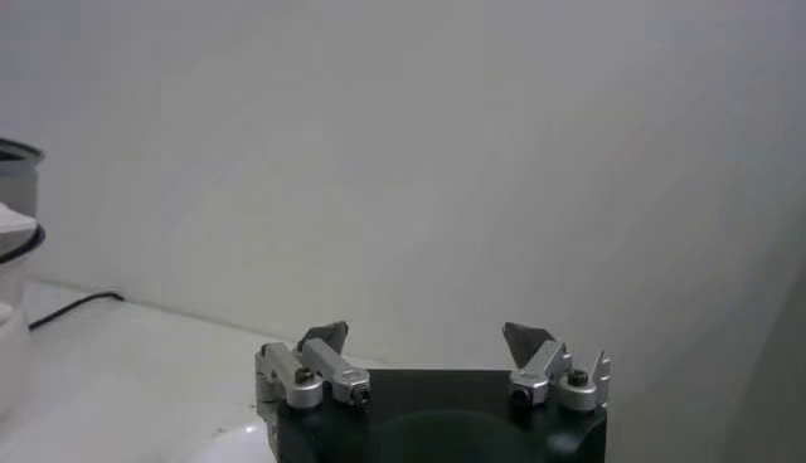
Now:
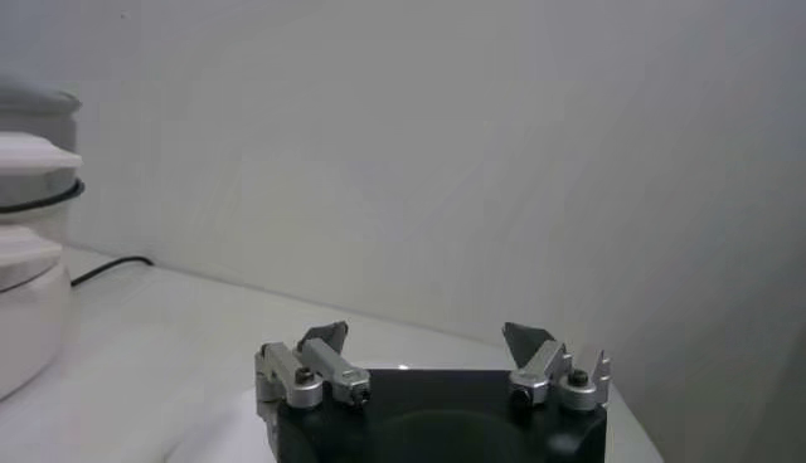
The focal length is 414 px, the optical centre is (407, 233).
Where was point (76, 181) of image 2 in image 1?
[35, 231]
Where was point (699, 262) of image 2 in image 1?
[657, 297]
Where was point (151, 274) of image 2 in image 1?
[121, 311]
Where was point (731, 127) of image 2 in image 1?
[681, 169]
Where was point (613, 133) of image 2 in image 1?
[572, 175]
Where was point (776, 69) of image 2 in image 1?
[719, 117]
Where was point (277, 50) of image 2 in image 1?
[247, 92]
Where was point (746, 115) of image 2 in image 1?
[695, 158]
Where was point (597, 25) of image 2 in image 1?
[554, 73]
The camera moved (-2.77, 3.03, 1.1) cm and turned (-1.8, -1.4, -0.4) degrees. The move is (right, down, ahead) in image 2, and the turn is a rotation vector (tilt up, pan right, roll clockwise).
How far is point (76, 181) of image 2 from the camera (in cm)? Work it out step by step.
In image 1: (35, 231)
Lens distortion: small
Corrected for the turn = (35, 231) rotated by (1.8, 1.4, 0.4) degrees = (53, 216)
Shift in y = 216 - 181 = 35 px
Pixels from centre = 216 - 233 = -17 px
Depth = (focal length · move down - pixels from centre · move ahead) / shift = (414 · 3.03 - (-17) · 1.1) / 35 = (1254.42 - (-18.7)) / 35 = 1273.12 / 35 = 36.4 cm
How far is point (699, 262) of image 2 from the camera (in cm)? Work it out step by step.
In image 1: (657, 297)
Lens distortion: small
Corrected for the turn = (657, 297) rotated by (1.8, 1.4, 0.4) degrees = (669, 286)
Shift in x = 669 - 699 = -30 px
Pixels from centre = 669 - 407 = 262 px
Depth = (focal length · move right - pixels from centre · move ahead) / shift = (414 · (-2.77) - 262 · 1.1) / (-30) = (-1146.78 - 288.2) / (-30) = -1434.98 / (-30) = 47.8 cm
